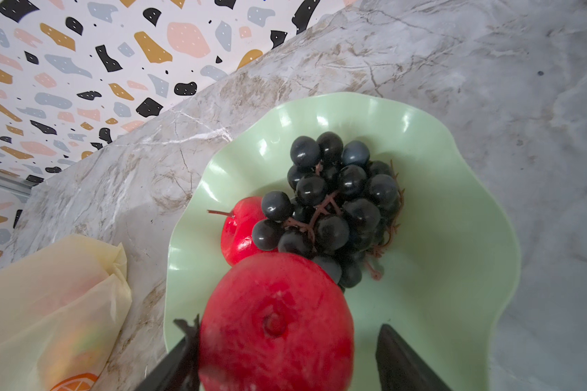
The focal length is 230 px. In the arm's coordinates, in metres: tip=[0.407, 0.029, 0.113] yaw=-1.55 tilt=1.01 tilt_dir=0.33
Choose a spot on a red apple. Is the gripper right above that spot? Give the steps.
Red apple: pixel (270, 287)
Spot straight below the gripper: (292, 338)
Error right in the picture ≈ 0.004 m
Error up in the picture ≈ 0.015 m
Picture right, in the arm's axes = (cos(yaw), sin(yaw)) = (cos(-1.55), sin(-1.55)) = (0.021, -1.000)
Picture up, in the arm's axes = (-sin(yaw), cos(yaw)) = (1.000, 0.021)
Move = error right × picture right + error up × picture up = 0.004 × (0.021, -1.000) + 0.015 × (1.000, 0.021) = (0.015, -0.004) m
New position = tip + move = (0.407, 0.029) + (0.015, -0.004) = (0.422, 0.025) m
Length of the move = √(0.015² + (-0.004)²) = 0.016 m
Lined up (within 0.02 m)? 0.016 < 0.02, so yes
